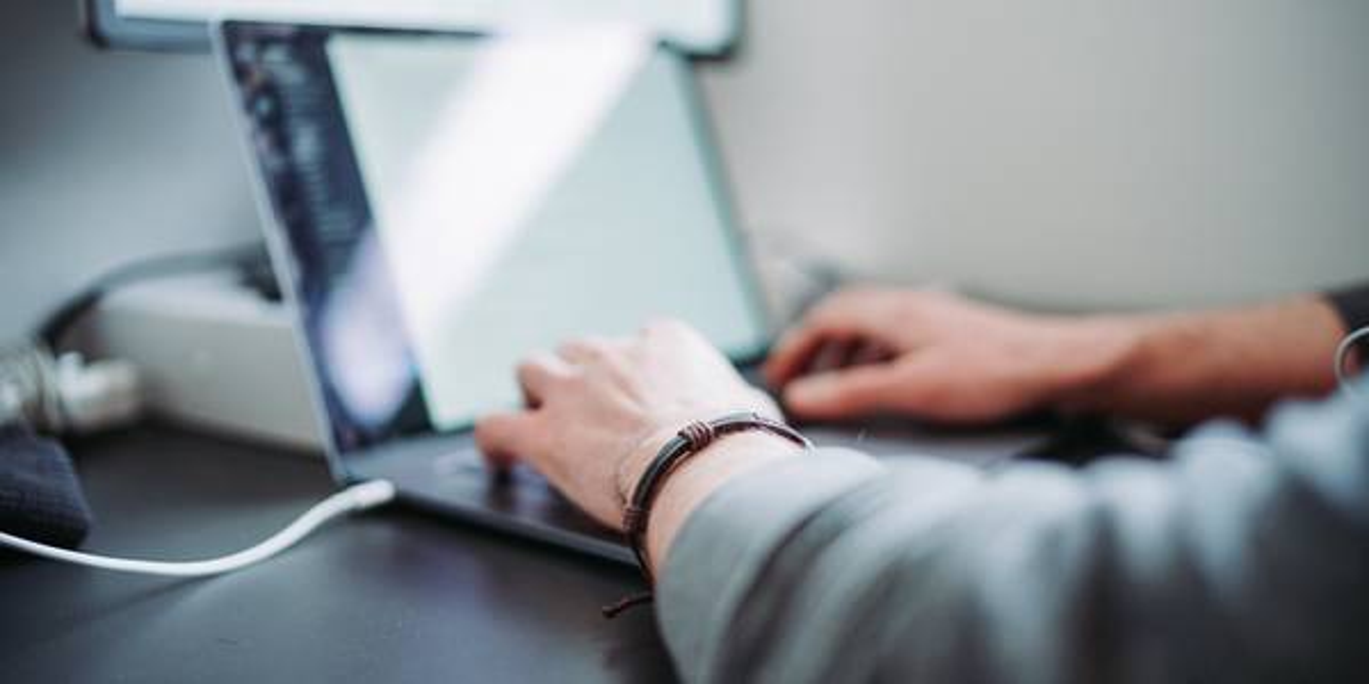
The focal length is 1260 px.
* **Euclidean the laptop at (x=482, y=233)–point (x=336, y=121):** 0.083 m
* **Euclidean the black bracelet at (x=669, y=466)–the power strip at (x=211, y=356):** 0.285 m
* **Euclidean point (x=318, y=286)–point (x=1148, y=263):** 0.446 m
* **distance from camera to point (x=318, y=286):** 0.528 m
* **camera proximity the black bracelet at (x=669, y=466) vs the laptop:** the black bracelet
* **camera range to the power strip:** 0.589 m
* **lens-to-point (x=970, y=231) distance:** 0.762 m
